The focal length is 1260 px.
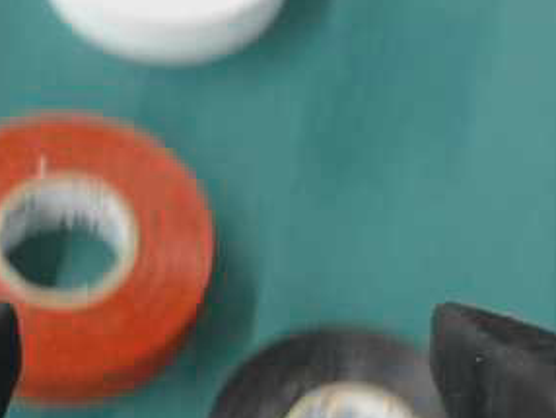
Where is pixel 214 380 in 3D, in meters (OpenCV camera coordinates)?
(-0.016, 0.042, 0.311)

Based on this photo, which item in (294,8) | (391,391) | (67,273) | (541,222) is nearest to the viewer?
(391,391)

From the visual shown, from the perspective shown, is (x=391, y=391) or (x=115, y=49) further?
(x=115, y=49)

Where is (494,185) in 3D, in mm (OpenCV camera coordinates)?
(60, -6, 353)

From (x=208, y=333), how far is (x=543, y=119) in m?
0.120

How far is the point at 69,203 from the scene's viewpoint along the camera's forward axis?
318 mm

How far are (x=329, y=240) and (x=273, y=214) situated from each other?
0.017m

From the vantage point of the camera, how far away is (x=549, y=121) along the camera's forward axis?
0.367m

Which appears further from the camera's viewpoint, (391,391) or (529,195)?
(529,195)

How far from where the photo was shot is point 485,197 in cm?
35.1

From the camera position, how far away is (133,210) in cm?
31.0

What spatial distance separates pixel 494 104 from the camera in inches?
14.51

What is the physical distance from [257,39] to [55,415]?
0.425ft

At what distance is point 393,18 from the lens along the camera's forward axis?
1.251ft

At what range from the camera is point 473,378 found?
138 millimetres

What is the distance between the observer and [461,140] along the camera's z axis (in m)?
0.360

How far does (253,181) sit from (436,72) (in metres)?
0.067

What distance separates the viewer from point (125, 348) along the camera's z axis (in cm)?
29.0

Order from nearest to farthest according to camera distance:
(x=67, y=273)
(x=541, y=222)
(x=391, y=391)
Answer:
(x=391, y=391)
(x=67, y=273)
(x=541, y=222)

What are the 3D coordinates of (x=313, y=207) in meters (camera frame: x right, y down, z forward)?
(0.010, 0.000, 0.342)

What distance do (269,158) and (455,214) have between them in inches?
2.09

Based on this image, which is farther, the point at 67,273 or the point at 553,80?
the point at 553,80

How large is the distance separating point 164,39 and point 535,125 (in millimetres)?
108
